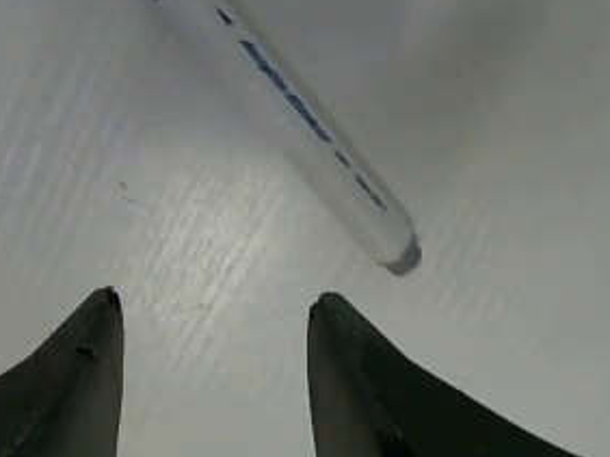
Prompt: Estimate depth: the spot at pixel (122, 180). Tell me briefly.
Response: The estimated depth of the spot at pixel (122, 180) from the camera is 8.5 inches.

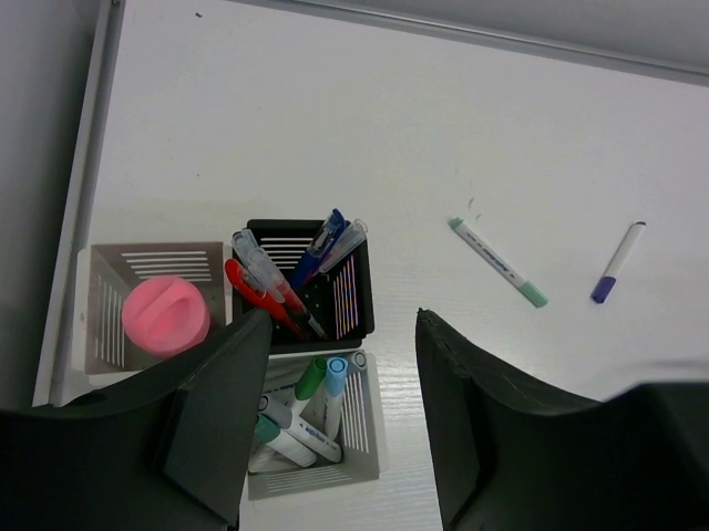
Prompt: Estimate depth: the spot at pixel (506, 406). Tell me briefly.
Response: The estimated depth of the spot at pixel (506, 406) from the camera is 2.5 inches.

